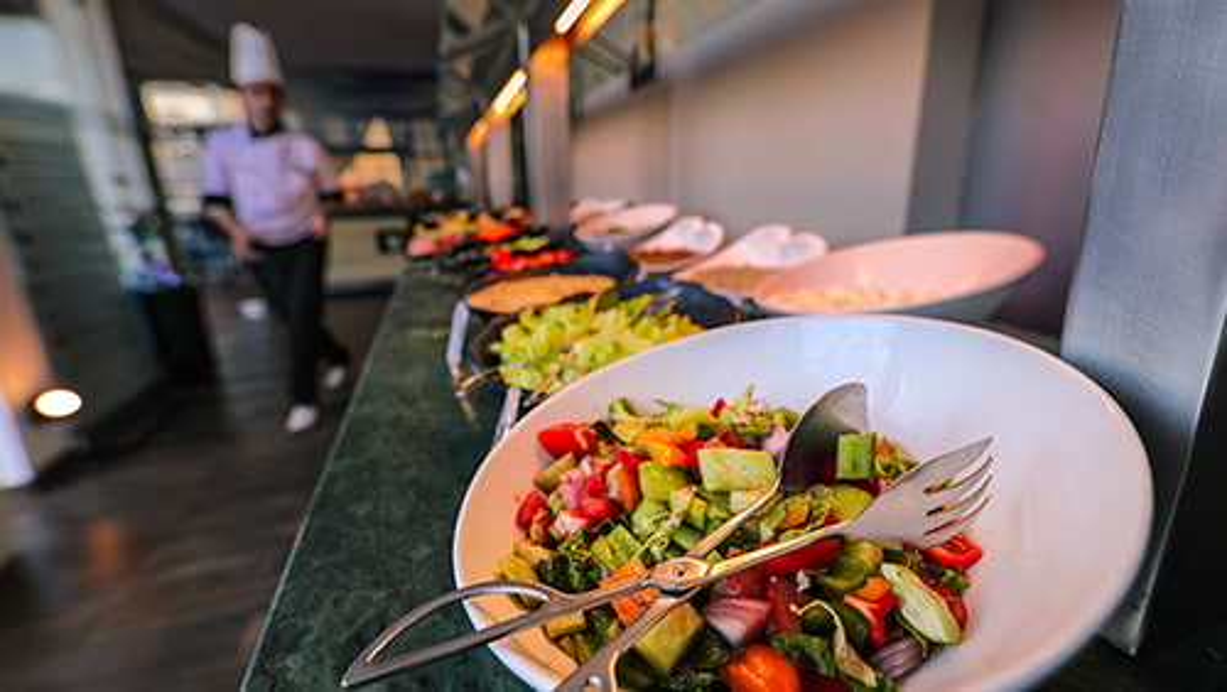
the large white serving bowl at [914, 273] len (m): 0.322
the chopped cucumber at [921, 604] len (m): 0.044
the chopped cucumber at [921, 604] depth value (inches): 11.3
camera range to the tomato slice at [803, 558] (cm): 31.8
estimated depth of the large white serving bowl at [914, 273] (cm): 80.1
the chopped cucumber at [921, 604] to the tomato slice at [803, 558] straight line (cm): 5.2
